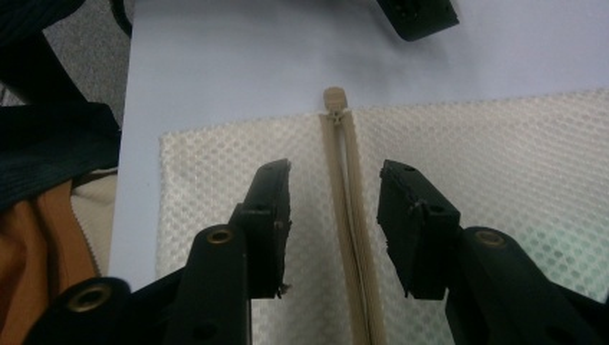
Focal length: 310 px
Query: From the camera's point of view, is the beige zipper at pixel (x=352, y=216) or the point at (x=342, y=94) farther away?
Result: point at (x=342, y=94)
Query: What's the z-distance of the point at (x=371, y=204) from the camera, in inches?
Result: 5.2
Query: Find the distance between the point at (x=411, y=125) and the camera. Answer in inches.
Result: 5.8
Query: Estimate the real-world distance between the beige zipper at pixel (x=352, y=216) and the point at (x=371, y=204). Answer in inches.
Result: 0.4
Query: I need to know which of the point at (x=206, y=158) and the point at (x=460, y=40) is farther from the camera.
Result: point at (x=460, y=40)
